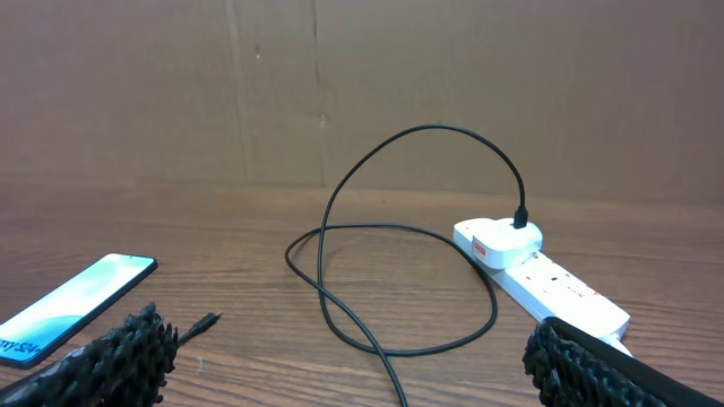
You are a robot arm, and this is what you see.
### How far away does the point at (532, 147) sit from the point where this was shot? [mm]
577

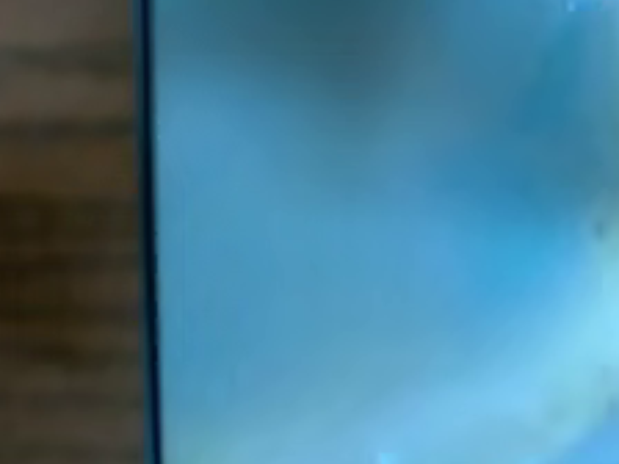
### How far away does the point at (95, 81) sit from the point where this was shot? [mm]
113

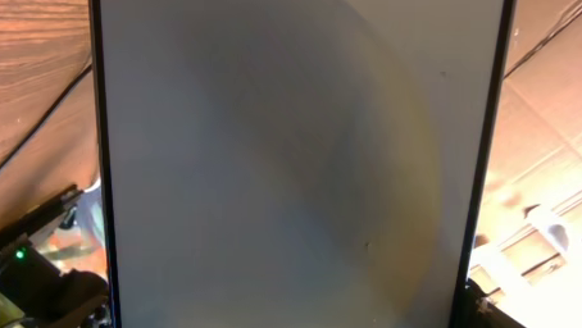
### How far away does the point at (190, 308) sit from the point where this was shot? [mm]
87

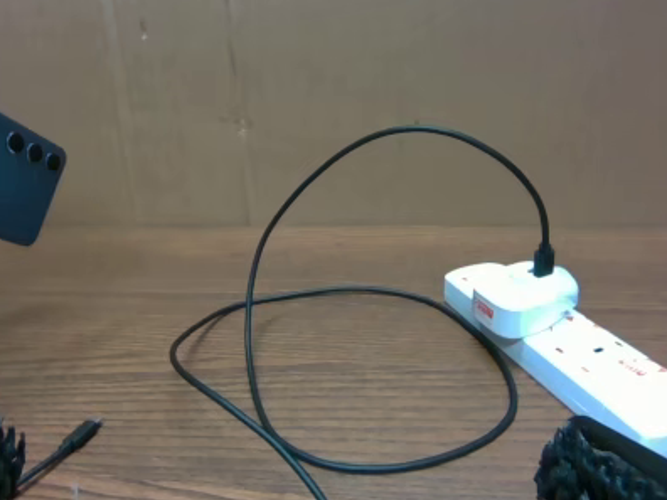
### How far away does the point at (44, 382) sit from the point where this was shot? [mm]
401

